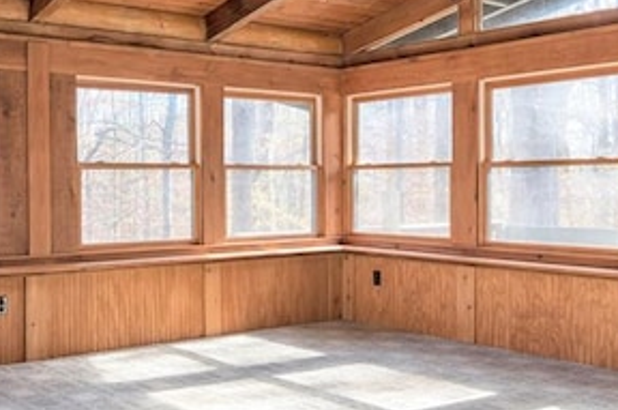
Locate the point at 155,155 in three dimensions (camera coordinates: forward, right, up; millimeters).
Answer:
(6533, -1251, 403)

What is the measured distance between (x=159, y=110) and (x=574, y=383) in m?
3.60

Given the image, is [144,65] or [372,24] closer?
[144,65]

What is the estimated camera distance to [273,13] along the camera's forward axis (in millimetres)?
7025

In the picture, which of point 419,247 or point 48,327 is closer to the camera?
point 48,327

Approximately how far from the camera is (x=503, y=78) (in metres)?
6.73

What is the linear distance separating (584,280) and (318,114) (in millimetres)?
2727

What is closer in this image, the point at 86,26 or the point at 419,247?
the point at 86,26

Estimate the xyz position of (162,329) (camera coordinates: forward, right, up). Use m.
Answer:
(6.47, -1.19, -1.01)

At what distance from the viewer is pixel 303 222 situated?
7656 millimetres

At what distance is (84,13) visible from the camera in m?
6.01

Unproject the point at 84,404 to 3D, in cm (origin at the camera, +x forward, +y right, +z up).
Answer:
(462, -131, -117)

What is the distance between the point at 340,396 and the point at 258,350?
137 cm

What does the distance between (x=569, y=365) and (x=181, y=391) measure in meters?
2.83

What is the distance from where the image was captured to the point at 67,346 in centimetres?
591

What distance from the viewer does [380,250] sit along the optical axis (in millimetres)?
7505

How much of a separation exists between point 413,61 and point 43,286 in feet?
12.1

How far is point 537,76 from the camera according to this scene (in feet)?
21.6

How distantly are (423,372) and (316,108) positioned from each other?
292cm

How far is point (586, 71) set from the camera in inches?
249

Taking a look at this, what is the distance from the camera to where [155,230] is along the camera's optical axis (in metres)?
6.55
